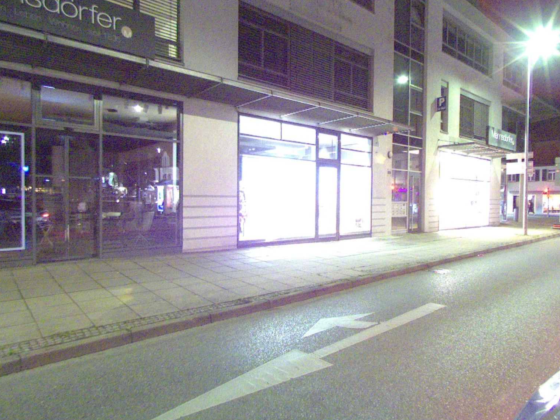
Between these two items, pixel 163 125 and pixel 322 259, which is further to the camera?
pixel 163 125

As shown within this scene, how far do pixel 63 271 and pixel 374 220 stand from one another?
34.6ft

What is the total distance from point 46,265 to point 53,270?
0.47 metres

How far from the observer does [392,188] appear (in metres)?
14.5

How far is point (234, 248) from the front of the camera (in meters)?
9.42

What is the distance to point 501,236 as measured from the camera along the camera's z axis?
14930 millimetres

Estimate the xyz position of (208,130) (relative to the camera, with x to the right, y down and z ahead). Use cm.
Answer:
(-179, -190, 896)

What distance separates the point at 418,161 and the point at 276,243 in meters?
9.17

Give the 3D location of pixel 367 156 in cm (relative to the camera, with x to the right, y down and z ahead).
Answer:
(324, -191, 1385)

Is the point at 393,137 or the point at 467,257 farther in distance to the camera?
the point at 393,137

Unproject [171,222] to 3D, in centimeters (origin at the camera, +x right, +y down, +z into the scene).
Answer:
(-298, 33, 987)

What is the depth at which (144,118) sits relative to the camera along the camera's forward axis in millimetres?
10140

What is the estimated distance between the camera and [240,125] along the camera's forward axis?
38.2 feet

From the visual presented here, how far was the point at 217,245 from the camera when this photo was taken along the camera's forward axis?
9.23 metres

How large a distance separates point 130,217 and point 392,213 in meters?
9.61

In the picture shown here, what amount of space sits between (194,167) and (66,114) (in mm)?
4114

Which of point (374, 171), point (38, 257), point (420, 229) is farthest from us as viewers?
point (420, 229)

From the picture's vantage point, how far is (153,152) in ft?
39.4

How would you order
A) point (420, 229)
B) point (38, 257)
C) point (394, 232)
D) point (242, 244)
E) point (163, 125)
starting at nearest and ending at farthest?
point (38, 257), point (242, 244), point (163, 125), point (394, 232), point (420, 229)

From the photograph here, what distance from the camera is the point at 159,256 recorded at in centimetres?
785

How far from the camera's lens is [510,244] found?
12.9 m

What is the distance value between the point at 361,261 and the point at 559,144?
1934 inches

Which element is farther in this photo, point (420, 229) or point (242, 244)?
point (420, 229)
